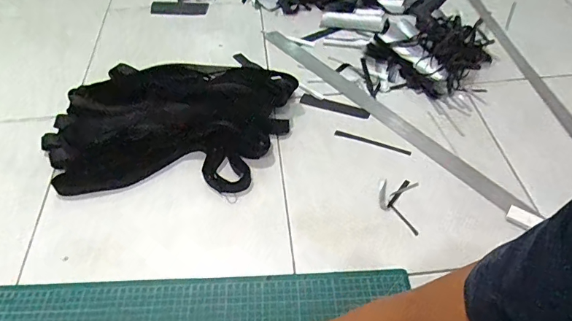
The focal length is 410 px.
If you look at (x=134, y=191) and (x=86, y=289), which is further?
(x=134, y=191)

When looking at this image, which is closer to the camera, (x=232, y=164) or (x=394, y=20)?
(x=232, y=164)

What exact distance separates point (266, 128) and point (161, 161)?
0.194 m

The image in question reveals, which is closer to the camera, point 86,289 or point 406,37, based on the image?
point 86,289

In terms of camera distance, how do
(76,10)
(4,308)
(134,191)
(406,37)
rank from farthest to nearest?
(76,10)
(406,37)
(134,191)
(4,308)

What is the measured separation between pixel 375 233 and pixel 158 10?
78.5 cm

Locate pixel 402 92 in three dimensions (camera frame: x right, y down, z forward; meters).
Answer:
(0.237, -0.139, 0.824)

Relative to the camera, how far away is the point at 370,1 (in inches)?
39.23

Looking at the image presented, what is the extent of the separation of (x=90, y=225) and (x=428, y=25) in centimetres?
78.0

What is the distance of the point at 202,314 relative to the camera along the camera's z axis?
21.51 inches

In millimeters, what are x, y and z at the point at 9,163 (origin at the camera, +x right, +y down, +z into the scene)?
(-490, 5, 717)

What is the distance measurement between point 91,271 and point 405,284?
460mm

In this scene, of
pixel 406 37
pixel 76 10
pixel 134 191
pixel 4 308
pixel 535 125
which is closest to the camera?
pixel 4 308

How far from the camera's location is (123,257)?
24.39 inches

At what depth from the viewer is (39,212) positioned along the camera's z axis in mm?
654

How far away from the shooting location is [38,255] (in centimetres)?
61.4

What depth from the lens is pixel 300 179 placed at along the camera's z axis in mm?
698

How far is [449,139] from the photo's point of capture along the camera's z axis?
74.0 centimetres

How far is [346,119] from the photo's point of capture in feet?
2.542

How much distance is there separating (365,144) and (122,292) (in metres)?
0.464

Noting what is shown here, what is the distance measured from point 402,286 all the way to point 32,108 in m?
0.763

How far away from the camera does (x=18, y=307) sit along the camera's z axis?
1.813ft

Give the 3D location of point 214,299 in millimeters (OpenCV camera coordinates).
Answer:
(-99, 192, 559)
